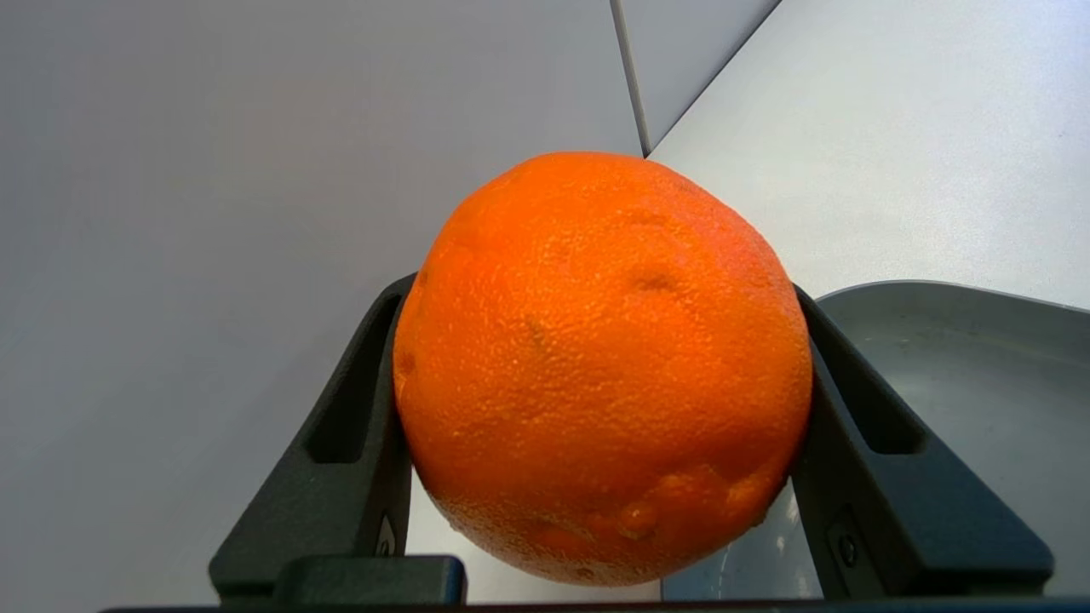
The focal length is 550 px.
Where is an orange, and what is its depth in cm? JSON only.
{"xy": [603, 346], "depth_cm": 7.0}
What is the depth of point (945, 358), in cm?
16.3
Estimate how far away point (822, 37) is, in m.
0.285
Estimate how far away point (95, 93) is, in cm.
11.0
